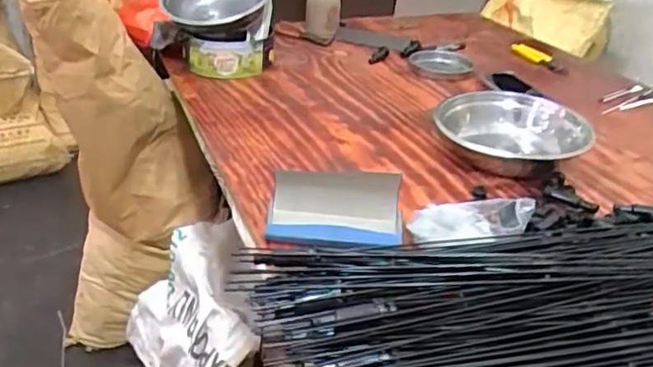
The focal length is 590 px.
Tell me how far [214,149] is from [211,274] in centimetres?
25.1

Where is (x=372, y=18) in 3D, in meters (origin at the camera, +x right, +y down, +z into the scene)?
(0.134, -0.482, 1.707)

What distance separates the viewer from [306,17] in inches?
60.82

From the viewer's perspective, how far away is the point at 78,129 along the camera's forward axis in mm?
1210

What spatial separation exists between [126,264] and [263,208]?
805mm

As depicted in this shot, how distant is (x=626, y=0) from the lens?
2.10 meters

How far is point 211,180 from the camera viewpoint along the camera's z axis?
1.46 meters

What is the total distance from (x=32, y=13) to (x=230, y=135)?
0.47 meters

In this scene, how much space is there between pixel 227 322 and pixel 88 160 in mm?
540

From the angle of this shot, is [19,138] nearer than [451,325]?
No

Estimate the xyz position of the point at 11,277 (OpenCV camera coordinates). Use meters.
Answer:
(-1.013, 0.300, 1.854)

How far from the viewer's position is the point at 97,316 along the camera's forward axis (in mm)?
1583

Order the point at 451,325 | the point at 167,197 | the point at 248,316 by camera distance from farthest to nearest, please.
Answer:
the point at 167,197 → the point at 248,316 → the point at 451,325

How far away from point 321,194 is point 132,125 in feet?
1.96

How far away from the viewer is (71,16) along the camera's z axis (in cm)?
106.4

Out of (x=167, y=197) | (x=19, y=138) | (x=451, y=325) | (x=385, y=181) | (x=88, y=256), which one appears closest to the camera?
(x=451, y=325)

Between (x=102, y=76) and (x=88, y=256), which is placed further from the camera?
(x=88, y=256)

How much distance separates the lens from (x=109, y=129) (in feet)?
3.87

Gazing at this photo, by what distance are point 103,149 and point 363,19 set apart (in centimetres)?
85.3

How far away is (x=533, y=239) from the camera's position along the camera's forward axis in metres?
0.67

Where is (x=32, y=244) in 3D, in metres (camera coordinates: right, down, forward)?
(-1.029, 0.212, 2.019)

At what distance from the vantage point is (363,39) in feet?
4.87

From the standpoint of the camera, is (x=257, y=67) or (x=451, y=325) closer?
(x=451, y=325)
